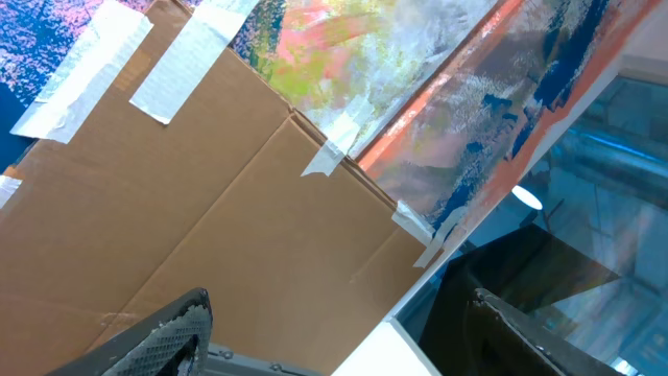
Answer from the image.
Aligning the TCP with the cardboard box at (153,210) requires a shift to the left.
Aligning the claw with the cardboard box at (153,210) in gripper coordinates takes 24.9 cm to the left and 15.8 cm down.
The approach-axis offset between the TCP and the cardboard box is 32.9 cm.
